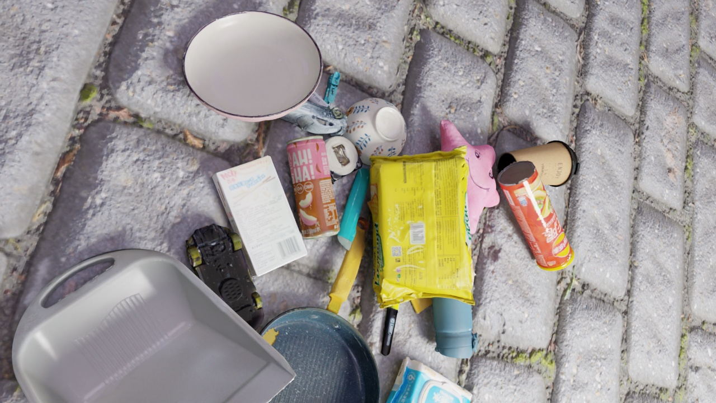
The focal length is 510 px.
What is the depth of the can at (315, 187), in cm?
75.9
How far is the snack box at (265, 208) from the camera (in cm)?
73.6
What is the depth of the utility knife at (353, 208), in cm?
81.0
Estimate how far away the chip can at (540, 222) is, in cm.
94.8
